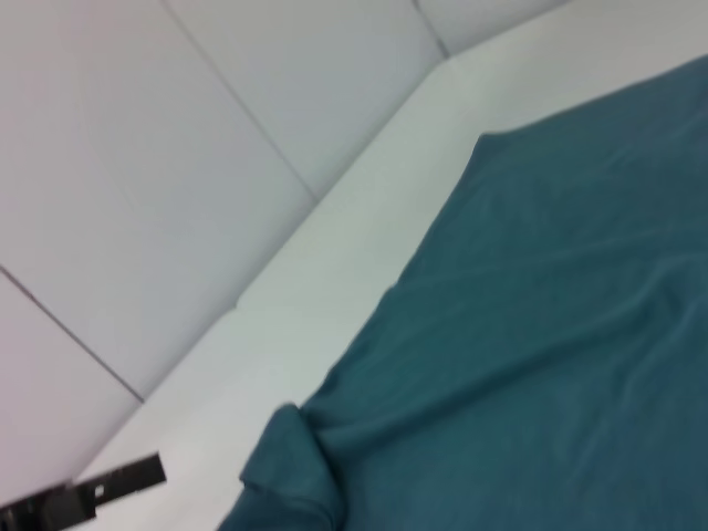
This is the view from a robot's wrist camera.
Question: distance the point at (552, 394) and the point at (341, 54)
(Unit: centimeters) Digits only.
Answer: 79.0

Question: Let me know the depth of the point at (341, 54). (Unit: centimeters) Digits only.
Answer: 105.8

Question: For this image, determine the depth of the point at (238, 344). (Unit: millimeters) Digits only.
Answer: 783

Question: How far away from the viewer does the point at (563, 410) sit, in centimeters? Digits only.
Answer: 38.5

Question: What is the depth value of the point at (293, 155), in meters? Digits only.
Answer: 1.005

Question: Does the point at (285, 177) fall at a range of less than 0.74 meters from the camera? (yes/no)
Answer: No.

